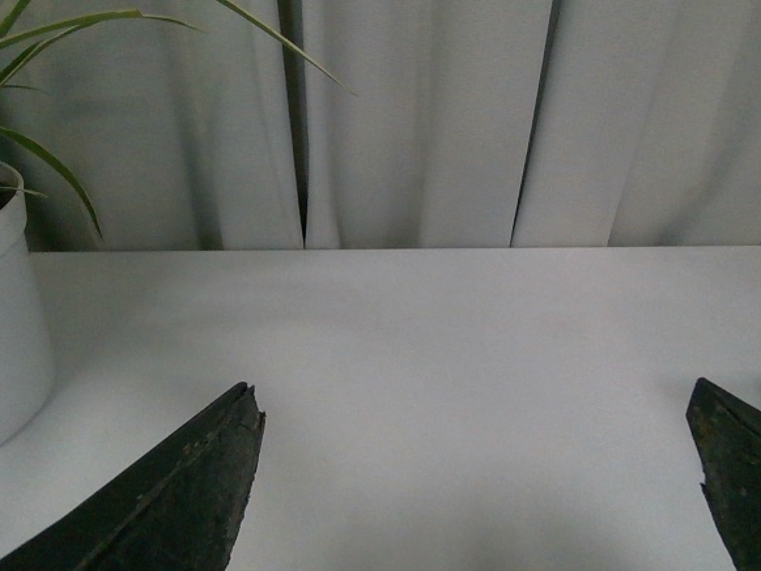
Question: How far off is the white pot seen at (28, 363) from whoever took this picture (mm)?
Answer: 315 mm

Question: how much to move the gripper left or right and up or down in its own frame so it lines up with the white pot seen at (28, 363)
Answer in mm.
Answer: Left: 248 mm and down: 124 mm

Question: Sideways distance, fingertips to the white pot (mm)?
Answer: Left: 248 mm

